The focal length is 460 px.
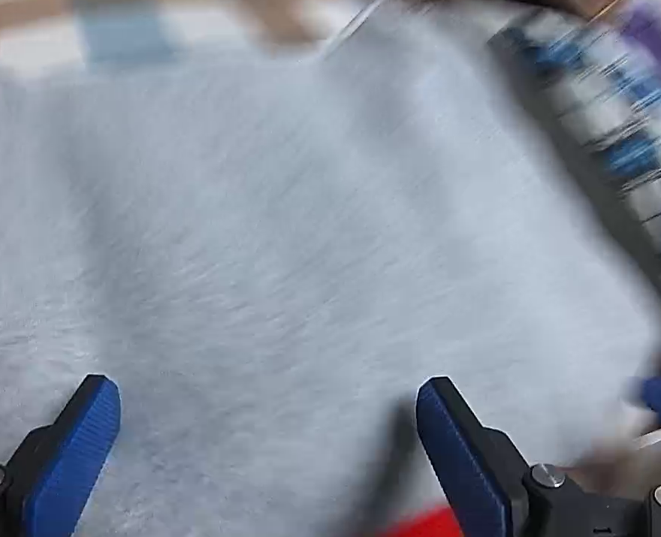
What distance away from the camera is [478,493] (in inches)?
3.32

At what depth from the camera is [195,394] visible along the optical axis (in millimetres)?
124

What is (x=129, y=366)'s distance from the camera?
0.122 metres

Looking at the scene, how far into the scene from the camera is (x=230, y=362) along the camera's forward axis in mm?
131

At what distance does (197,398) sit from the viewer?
0.405 feet

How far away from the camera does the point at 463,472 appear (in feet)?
0.310
